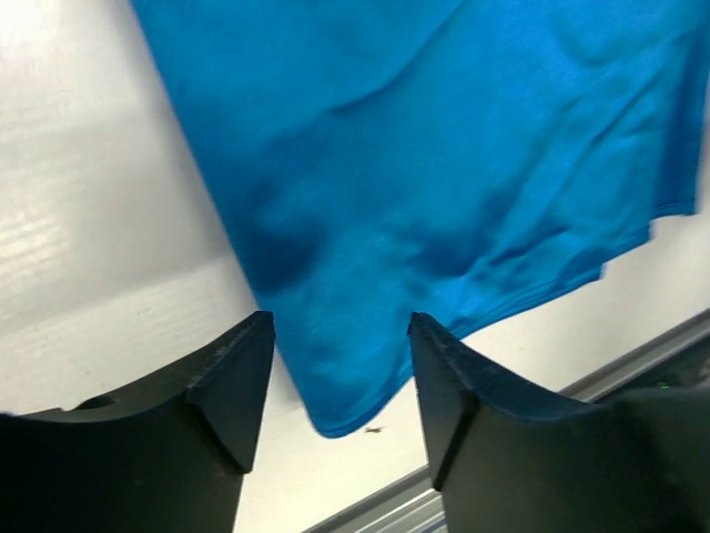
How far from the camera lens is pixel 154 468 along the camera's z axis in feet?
0.21

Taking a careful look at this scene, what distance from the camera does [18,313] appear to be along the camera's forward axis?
0.15 metres

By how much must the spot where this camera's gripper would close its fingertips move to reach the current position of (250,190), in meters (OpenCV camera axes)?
(-0.035, -0.048, 0.016)

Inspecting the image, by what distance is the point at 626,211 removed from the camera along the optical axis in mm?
278

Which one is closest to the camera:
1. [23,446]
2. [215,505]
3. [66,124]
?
[23,446]

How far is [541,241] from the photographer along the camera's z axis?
0.25 m

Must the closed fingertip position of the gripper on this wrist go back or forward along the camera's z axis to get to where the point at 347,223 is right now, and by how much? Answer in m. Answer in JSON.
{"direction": "forward", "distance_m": 0.044}

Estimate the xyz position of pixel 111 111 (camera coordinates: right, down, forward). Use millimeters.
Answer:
(-79, -51, 137)

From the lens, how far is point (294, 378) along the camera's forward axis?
0.22 metres

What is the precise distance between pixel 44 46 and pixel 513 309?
10.15 inches

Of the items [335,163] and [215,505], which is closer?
[215,505]

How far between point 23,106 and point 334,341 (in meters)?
0.15

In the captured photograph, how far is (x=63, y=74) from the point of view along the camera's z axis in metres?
0.13

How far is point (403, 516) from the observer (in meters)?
0.35

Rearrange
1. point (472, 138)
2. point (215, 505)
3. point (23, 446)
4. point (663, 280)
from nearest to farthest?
point (23, 446) < point (215, 505) < point (472, 138) < point (663, 280)

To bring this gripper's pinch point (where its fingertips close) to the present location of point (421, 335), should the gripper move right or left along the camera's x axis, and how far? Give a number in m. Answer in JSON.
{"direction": "right", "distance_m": 0.025}

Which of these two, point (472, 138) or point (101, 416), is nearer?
point (101, 416)

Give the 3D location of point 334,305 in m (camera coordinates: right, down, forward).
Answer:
(-0.011, 0.016, 0.210)

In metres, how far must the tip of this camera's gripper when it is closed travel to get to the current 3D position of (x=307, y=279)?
0.05

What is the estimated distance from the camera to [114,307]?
168 millimetres

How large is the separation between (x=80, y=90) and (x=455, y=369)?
13.5 cm

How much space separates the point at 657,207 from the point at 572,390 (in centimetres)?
16.9

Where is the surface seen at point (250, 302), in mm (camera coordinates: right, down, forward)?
(-48, 13, 194)

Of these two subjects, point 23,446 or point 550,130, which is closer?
point 23,446

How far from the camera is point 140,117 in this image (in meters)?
0.14

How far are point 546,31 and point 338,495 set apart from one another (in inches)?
11.62
